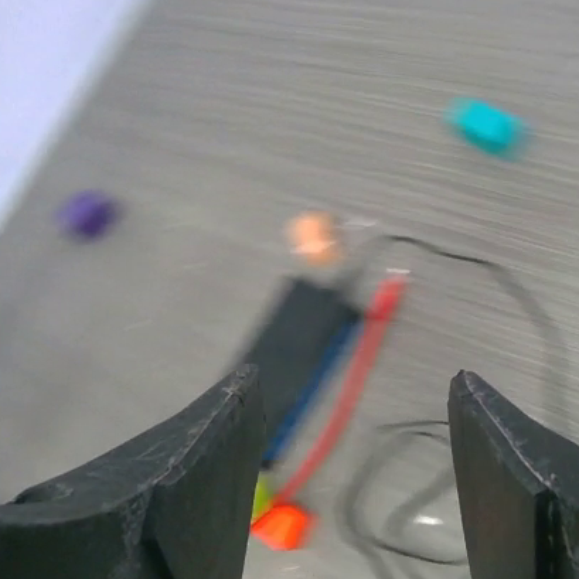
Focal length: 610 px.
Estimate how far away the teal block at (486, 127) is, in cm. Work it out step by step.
Real size ≈ 6.0 cm
Endpoints: (451, 111), (519, 143)
Size in the image = √((519 - 451)² + (143 - 111)²) = 75 px
Distance = focal length · real size / size in the image = 610 · 6.0 / 75 = 48.8 cm
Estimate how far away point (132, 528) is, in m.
0.07
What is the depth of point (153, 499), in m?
0.07
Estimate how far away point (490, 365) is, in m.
0.43
